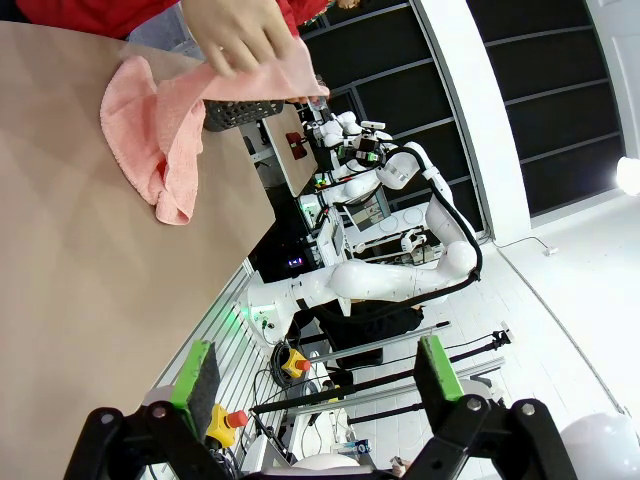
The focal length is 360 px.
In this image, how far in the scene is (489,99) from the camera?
4090 millimetres

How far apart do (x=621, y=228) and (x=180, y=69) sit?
5305 mm

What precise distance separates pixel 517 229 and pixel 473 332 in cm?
201.5

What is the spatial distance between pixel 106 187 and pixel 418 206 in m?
4.873

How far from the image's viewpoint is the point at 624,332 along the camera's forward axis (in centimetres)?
245.9

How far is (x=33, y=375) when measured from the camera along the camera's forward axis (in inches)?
11.28

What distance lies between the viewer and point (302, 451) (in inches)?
41.73

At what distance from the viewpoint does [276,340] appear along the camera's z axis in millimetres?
1173

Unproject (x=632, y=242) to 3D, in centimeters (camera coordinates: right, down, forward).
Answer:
(395.9, -4.0, 335.2)

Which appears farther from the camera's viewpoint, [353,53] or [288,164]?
[353,53]

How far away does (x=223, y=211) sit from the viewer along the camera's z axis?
2.897 ft

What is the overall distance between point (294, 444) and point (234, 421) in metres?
0.398

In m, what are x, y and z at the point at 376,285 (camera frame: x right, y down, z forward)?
(0.166, 0.116, 1.044)

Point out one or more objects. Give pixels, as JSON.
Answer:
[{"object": "towel", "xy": [155, 129]}]

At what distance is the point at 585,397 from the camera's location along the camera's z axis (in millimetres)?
2199

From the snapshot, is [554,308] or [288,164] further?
[554,308]

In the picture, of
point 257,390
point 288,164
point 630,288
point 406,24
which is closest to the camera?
point 257,390

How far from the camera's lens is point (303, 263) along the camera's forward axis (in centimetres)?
288.8
